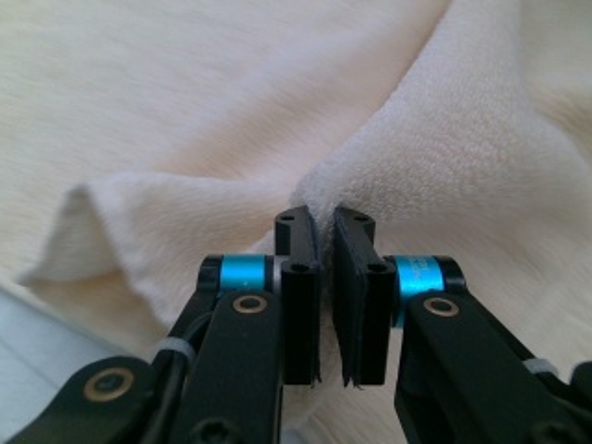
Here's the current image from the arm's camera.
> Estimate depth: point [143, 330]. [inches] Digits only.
5.5
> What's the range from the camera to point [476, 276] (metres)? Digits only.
0.159
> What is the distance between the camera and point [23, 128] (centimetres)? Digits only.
19.1
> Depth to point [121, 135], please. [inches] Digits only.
7.5
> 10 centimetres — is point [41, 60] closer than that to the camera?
no
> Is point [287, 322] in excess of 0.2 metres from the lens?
no
